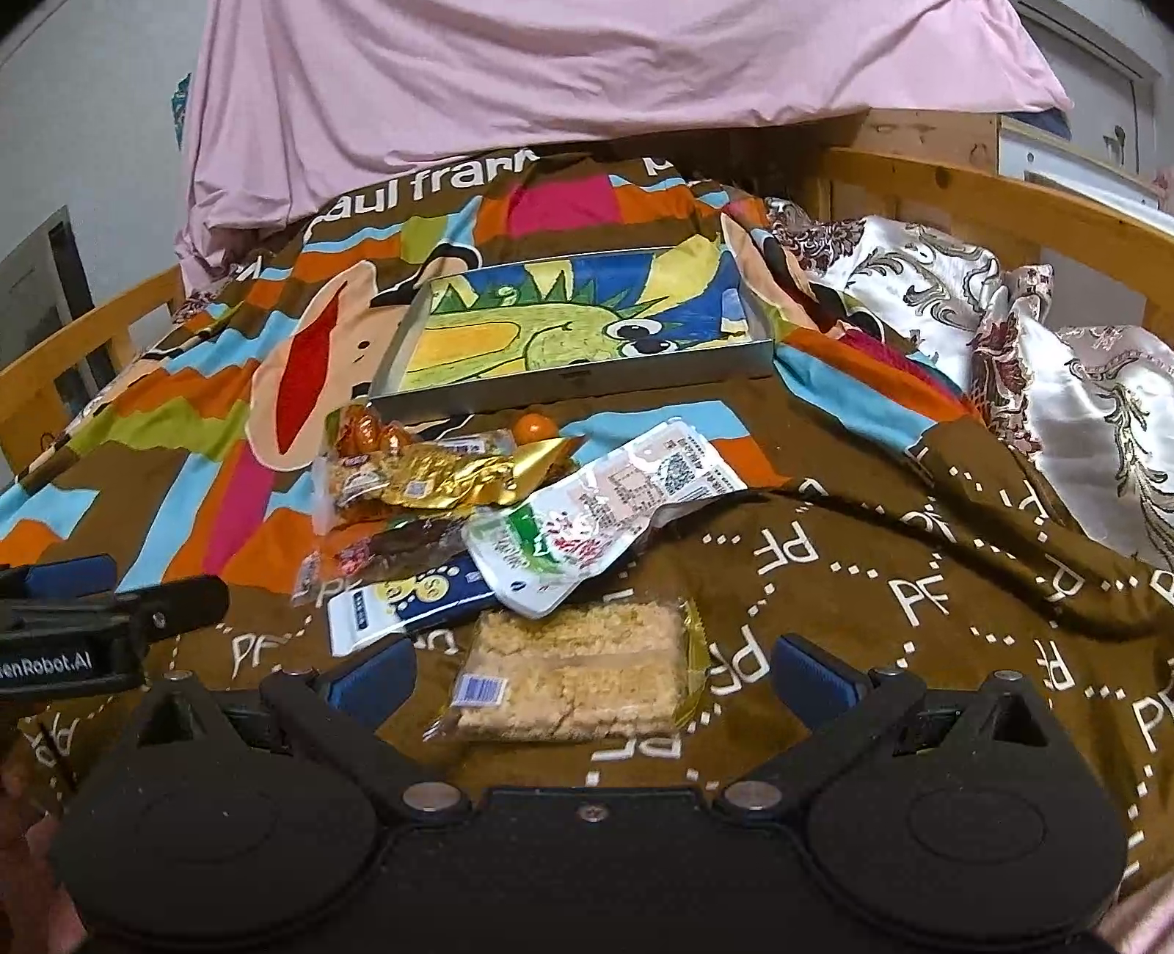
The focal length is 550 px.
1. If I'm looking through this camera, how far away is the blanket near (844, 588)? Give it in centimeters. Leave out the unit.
22.6
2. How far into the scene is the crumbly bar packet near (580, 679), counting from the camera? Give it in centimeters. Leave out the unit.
21.1
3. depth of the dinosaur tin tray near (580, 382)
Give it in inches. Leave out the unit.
16.7
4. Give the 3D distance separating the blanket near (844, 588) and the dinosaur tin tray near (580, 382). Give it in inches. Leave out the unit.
10.6
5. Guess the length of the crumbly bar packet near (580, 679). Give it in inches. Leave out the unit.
4.0
